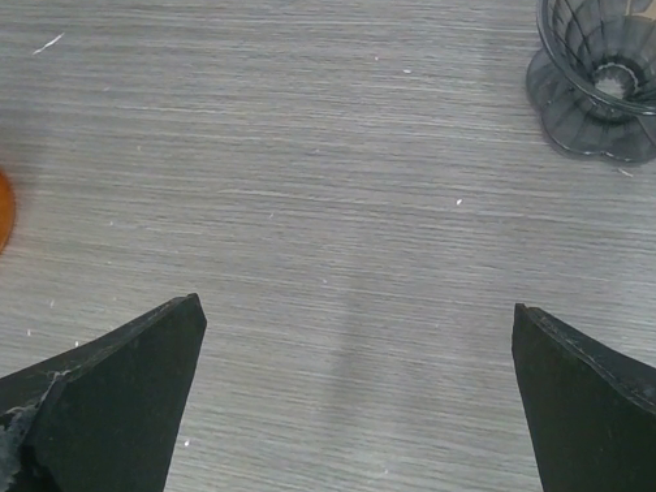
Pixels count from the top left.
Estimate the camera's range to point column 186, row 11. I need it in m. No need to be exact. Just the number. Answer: 0.40
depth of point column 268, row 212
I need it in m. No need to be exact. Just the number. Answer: 0.35
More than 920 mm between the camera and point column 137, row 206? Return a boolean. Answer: false
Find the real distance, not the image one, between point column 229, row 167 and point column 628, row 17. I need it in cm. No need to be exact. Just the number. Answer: 25
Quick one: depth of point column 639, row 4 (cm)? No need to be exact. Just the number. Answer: 29
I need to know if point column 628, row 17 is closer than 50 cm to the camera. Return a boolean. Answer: true
